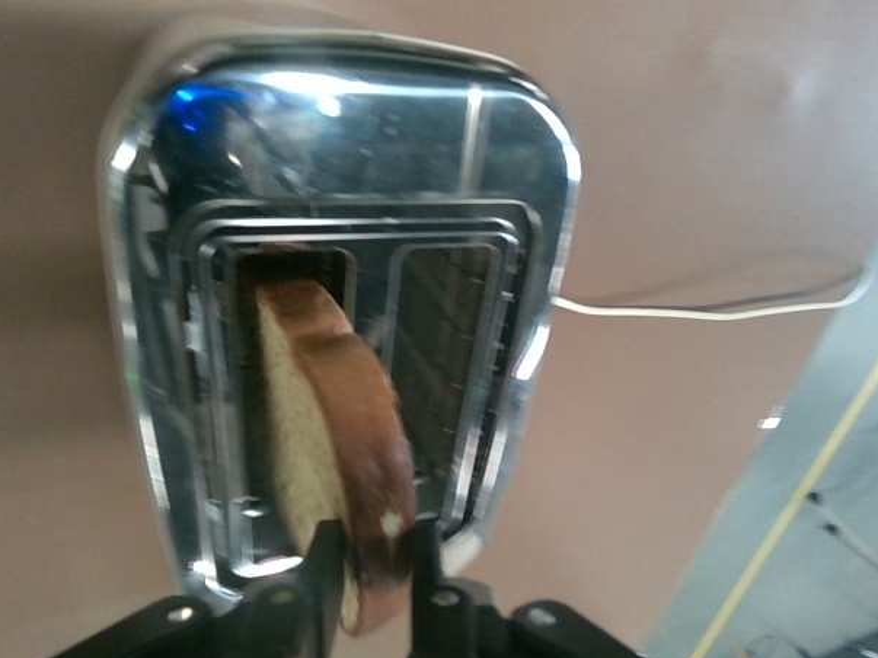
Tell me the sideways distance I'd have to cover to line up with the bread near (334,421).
left 0.4 in
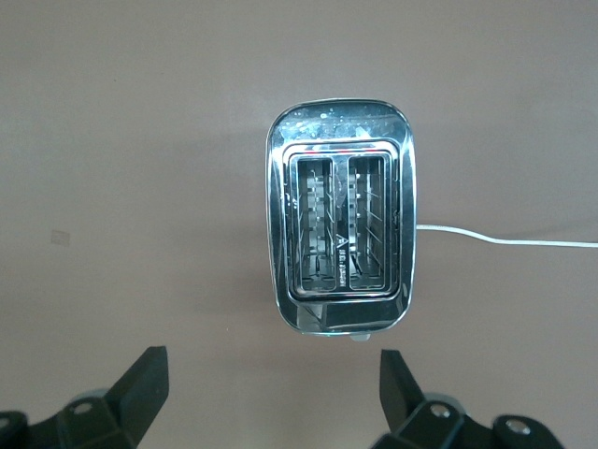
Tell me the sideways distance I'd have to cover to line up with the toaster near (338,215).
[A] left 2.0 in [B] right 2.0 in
[B]
